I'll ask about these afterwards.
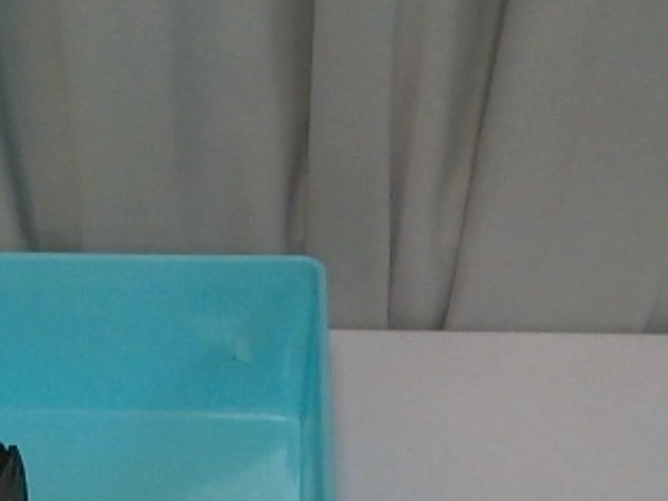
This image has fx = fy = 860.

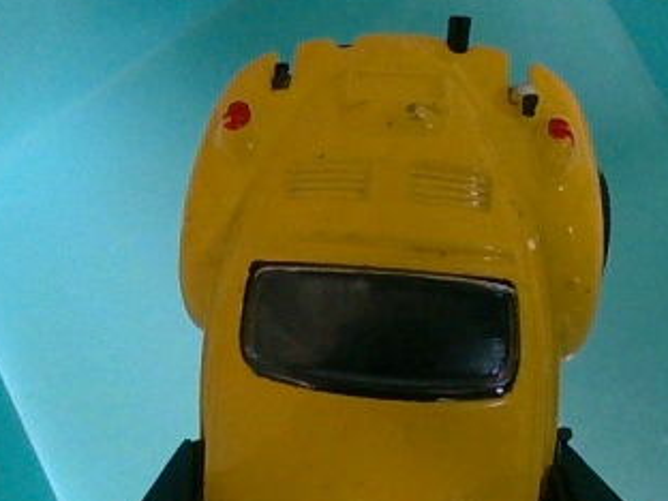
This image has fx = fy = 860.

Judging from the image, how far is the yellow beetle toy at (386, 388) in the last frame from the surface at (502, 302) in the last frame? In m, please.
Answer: 0.013 m
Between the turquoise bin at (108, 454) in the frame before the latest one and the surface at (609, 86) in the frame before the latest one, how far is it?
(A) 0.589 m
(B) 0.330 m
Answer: B
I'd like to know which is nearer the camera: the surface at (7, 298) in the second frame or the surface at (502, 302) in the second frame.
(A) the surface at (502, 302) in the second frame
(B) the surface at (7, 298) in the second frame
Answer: A
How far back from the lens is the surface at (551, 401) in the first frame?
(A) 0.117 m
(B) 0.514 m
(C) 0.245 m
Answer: B
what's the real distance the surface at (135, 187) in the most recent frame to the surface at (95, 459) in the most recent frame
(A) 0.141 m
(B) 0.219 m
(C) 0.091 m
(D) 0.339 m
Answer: C
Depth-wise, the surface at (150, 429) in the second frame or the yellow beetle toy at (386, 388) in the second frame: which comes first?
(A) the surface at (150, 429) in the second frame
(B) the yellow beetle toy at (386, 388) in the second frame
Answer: B
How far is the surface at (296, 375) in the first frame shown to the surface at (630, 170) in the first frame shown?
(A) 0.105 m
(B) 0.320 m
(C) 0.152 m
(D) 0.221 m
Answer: D
